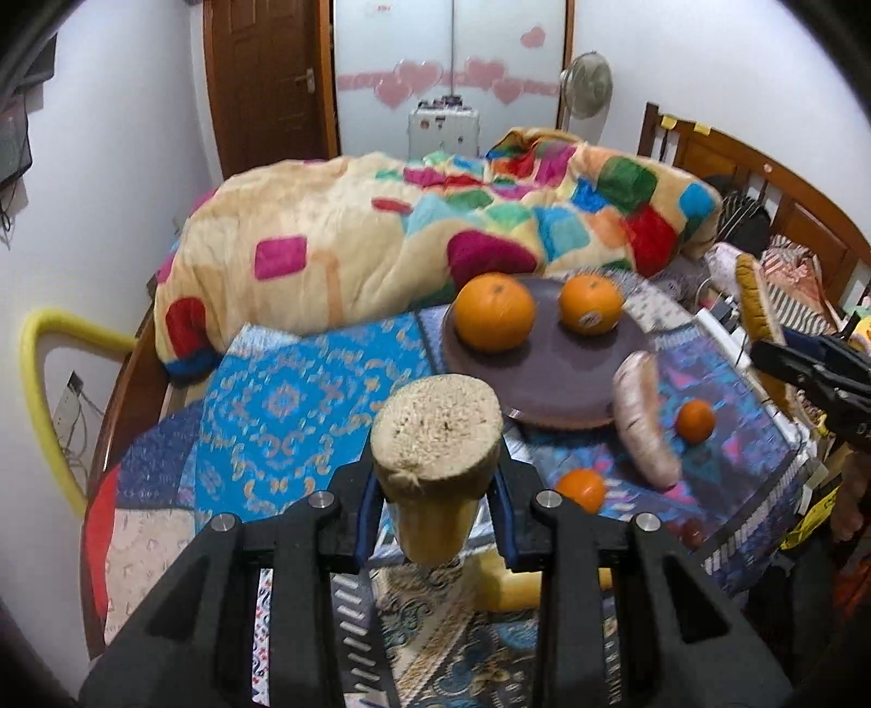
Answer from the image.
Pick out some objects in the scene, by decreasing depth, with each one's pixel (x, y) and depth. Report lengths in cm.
colorful blanket: [295, 247]; 48.7 cm
orange fruit: [589, 304]; 27.1 cm
purple plate: [561, 378]; 26.2 cm
orange fruit: [494, 313]; 25.5 cm
orange fruit: [695, 422]; 20.0 cm
white sausage: [636, 391]; 19.4 cm
orange fruit: [586, 487]; 17.2 cm
yellow foam tube: [497, 589]; 12.9 cm

